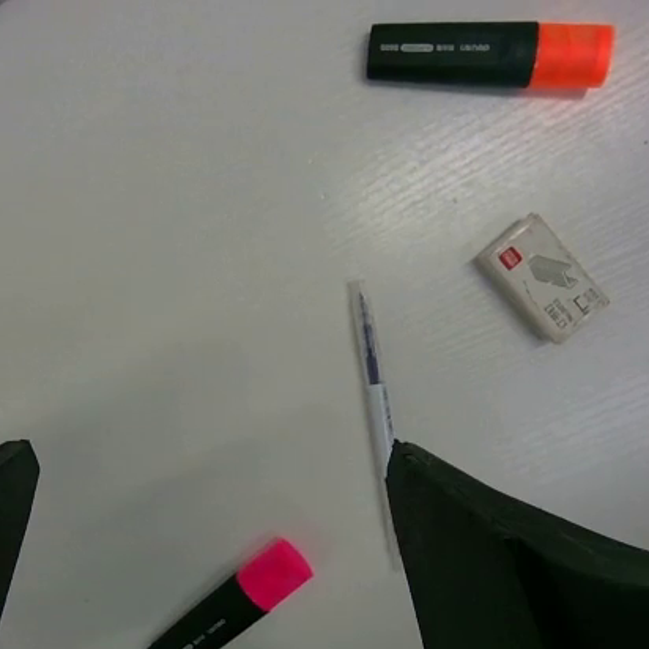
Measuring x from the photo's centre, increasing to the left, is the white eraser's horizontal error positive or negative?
Negative.

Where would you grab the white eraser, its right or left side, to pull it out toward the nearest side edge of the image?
Right.

